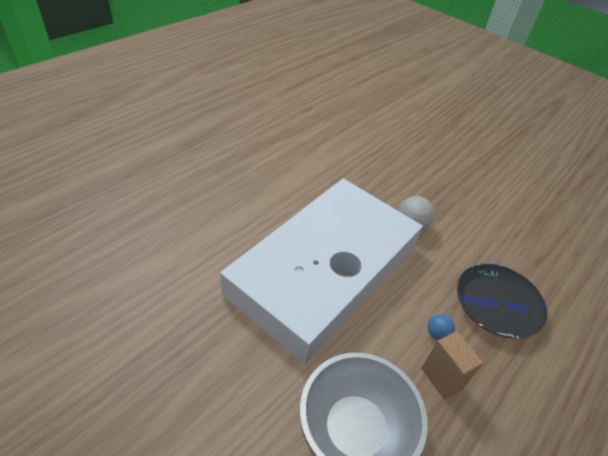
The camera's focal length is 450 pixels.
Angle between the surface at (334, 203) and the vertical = 90 degrees
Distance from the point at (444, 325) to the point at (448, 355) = 2 inches
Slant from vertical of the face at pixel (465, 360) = 90 degrees
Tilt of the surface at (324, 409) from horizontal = 31 degrees
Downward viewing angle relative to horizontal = 47 degrees
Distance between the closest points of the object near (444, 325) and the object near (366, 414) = 3 inches
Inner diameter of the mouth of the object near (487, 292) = 4 inches
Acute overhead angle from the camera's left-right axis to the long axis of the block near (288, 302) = 50 degrees
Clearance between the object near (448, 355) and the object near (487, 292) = 2 inches
